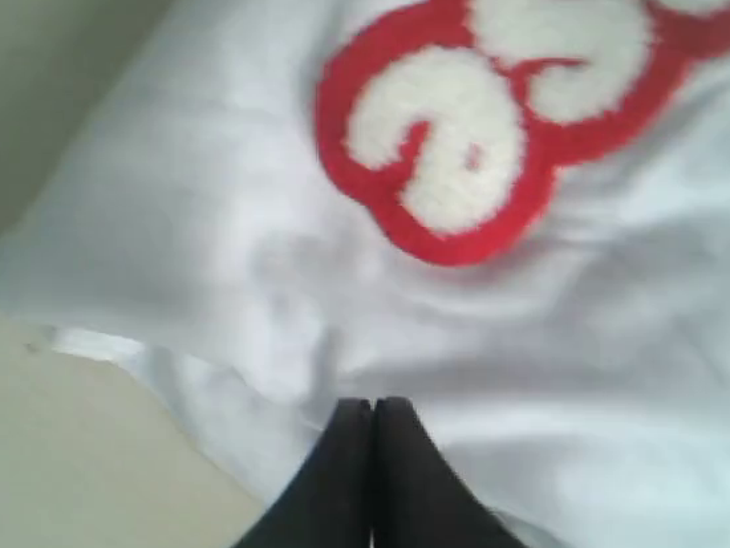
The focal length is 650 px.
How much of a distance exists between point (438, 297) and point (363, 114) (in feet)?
0.177

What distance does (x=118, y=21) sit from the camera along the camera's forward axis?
0.193 metres

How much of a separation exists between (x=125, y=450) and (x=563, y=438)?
130 mm

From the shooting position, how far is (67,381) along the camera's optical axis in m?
0.203

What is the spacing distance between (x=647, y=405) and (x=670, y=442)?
0.52 inches

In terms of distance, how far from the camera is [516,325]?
0.599ft

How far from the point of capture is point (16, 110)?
0.197 metres

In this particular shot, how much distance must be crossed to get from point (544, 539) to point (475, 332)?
0.215 ft

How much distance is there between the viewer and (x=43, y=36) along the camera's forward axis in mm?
194

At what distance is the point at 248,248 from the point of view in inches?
6.85

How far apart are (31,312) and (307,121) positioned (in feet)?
0.289

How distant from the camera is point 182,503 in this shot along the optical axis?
20.1 cm

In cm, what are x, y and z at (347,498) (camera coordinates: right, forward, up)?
(-0.2, 8.3, -2.8)

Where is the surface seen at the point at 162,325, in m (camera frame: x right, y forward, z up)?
(-0.052, 0.170, -0.013)

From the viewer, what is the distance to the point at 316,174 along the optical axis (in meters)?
0.177

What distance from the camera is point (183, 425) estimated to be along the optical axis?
198mm

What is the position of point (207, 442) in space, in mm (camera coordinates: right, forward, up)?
(-46, 195, -50)

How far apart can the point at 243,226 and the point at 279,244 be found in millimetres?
11
